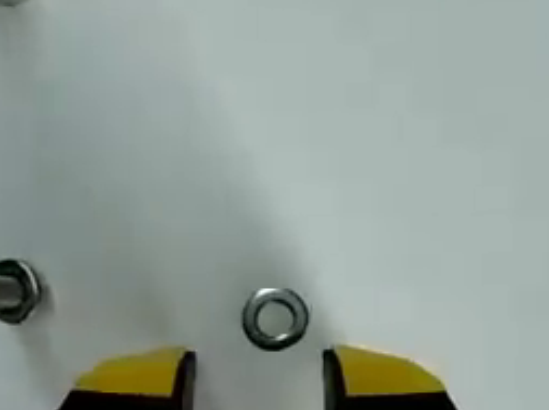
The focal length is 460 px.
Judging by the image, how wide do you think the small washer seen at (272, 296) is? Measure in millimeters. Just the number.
21
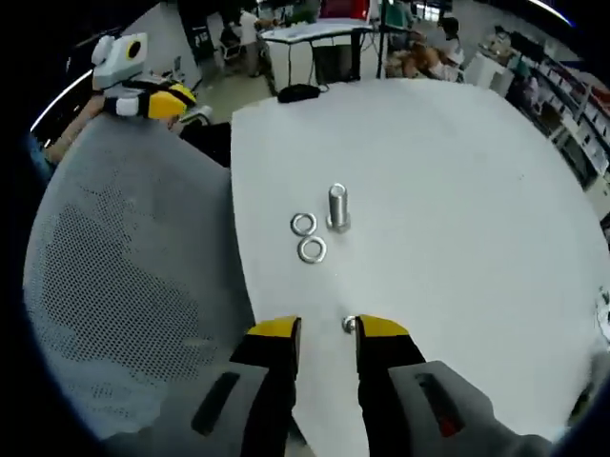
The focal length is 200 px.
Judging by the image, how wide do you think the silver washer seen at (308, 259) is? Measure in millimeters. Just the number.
36
